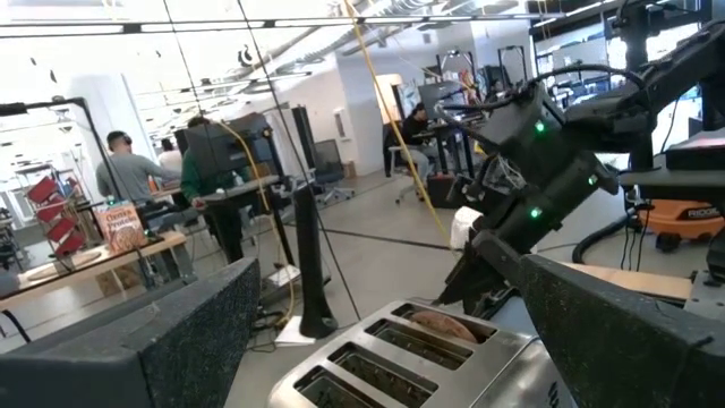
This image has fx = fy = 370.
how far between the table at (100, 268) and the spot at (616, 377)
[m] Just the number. 2.4
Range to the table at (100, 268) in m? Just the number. 1.9
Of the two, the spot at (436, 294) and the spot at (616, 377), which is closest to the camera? spot at (616, 377)
